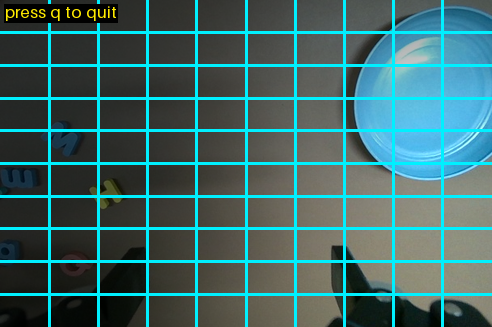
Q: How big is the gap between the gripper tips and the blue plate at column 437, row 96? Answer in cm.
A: Roughly 32.5 centimetres.
